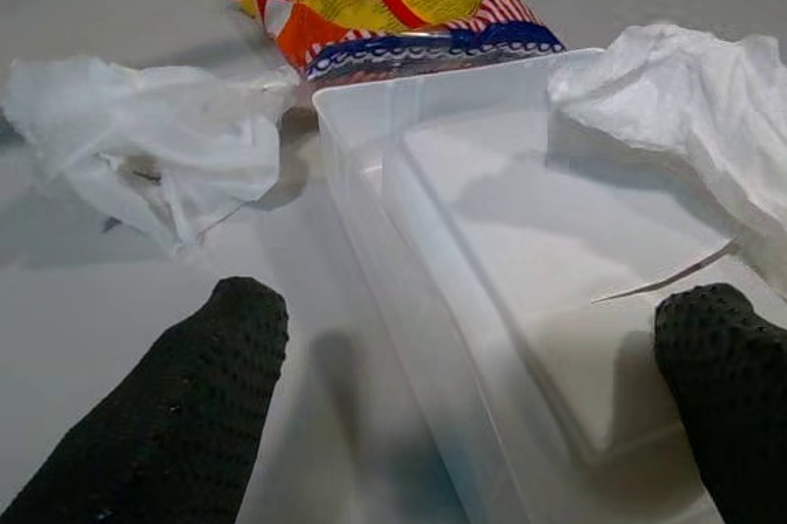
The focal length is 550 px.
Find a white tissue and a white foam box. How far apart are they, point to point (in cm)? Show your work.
White tissue: at (166, 148), depth ~ 14.4 cm
White foam box: at (494, 218), depth ~ 11.9 cm
Difference across the image ~ 8.5 cm
Depth difference = 14.4 - 11.9 = 2.5 cm
Total distance = sqrt(difference across the image**2 + depth difference**2) = sqrt(8.5**2 + 2.5**2) = 8.9 cm
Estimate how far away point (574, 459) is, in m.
0.09
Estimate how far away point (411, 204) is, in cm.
12.4
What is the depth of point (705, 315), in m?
0.08
